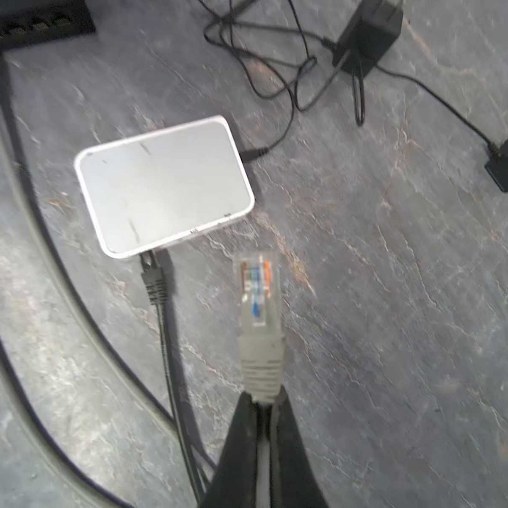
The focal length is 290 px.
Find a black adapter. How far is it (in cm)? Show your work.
Pixel: (372, 30)
Opposite edges: (347, 24), (388, 48)
Span in the image = √((388 − 347)² + (48 − 24)²) = 48 px
Real span ≈ 3.8 cm
Depth = focal length × real span / span in the image = 290 × 3.8 / 48 = 23.0 cm
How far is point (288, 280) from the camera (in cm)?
22.5
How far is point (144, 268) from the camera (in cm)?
18.8
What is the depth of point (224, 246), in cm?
21.6
